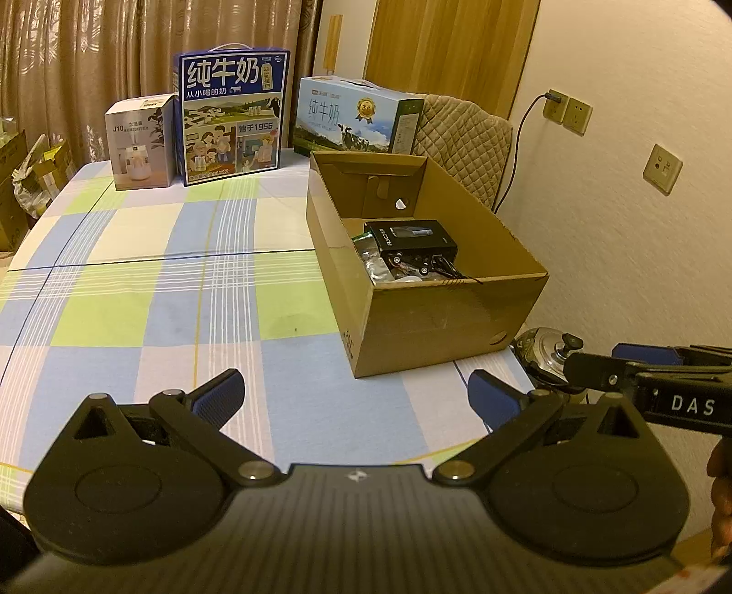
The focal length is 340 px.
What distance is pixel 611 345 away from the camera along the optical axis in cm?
68.9

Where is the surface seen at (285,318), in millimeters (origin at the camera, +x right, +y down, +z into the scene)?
(-90, 35, 420)

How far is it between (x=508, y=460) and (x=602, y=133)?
0.931 metres

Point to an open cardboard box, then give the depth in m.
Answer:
[439, 315], 0.327 m

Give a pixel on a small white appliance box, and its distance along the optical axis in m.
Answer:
[139, 144], 0.543 m

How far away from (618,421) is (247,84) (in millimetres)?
731

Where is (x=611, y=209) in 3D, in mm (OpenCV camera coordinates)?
(632, -199, 659)

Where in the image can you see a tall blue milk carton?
(230,114)

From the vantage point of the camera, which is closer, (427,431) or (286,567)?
(286,567)

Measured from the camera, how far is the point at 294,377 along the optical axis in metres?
0.355

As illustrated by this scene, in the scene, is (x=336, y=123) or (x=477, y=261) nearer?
(x=477, y=261)

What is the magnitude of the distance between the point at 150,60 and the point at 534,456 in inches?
70.73

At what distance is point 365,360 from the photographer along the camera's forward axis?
0.345 metres

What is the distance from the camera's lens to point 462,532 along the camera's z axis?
0.141 feet

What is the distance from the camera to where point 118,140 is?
1.711ft

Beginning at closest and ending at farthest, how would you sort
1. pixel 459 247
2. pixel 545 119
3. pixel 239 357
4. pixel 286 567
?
pixel 286 567
pixel 239 357
pixel 459 247
pixel 545 119

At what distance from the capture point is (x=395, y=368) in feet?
1.208

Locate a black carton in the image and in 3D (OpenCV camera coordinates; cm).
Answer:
(409,238), at (8.0, -7.8, 51.2)

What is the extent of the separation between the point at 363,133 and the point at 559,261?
64.2 cm

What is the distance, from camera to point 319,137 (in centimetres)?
77.4

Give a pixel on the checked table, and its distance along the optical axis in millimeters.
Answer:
[150, 293], 412 millimeters

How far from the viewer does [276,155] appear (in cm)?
72.3

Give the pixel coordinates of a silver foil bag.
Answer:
(373, 263)
